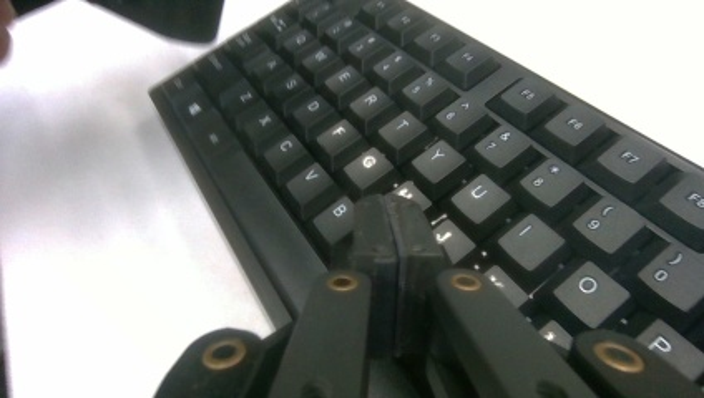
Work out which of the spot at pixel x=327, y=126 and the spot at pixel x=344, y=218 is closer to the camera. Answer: spot at pixel x=344, y=218
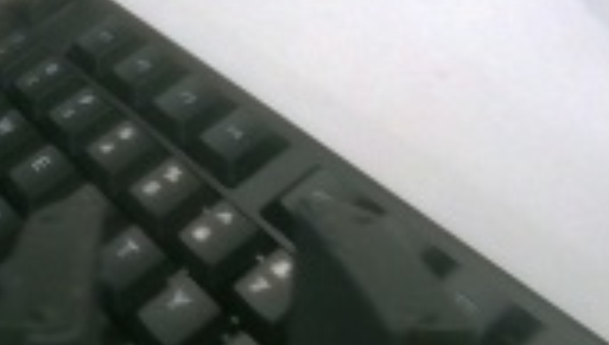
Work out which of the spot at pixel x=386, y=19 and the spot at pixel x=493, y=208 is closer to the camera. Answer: spot at pixel x=493, y=208
